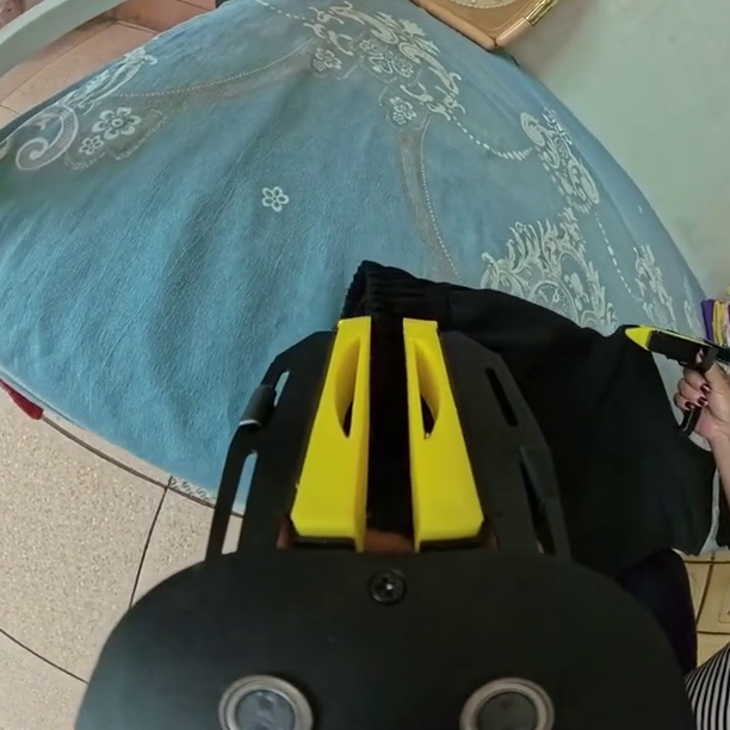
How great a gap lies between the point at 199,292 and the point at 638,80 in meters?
1.14

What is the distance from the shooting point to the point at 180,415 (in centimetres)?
20.3

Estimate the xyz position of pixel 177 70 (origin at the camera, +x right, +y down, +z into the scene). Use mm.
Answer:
(-204, -296, 232)

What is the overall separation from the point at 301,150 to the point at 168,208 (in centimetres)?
13.9

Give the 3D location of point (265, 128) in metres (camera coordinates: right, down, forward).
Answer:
(-0.100, -0.224, 0.265)

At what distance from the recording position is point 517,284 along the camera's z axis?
37.3 cm

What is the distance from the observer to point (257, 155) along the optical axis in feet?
0.84

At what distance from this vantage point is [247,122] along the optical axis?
258mm

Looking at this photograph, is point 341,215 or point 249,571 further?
point 341,215

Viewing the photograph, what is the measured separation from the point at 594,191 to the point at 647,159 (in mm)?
456

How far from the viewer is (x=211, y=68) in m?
0.25

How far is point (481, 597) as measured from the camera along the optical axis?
1.86 inches

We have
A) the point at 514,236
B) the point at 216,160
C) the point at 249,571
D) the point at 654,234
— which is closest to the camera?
the point at 249,571

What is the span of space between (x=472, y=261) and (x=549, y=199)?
27.5 cm

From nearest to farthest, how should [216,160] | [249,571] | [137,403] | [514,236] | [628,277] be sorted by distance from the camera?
[249,571] < [137,403] < [216,160] < [514,236] < [628,277]

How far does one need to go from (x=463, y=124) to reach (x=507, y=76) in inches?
14.37

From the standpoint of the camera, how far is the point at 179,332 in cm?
20.9

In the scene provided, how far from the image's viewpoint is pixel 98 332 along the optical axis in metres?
0.18

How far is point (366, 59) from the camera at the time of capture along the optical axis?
1.164 ft

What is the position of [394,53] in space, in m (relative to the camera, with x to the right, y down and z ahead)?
(0.037, -0.492, 0.387)

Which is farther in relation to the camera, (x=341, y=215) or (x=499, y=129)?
(x=499, y=129)

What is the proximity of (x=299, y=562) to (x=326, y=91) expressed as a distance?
0.44m

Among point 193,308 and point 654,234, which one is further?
point 654,234
